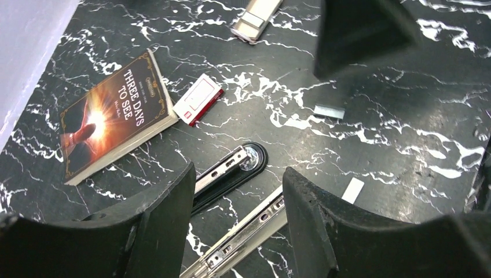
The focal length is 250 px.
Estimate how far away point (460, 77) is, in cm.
26.1
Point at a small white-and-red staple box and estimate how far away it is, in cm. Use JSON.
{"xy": [203, 92], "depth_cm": 34.9}
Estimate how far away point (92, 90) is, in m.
0.427
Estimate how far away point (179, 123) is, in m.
0.363
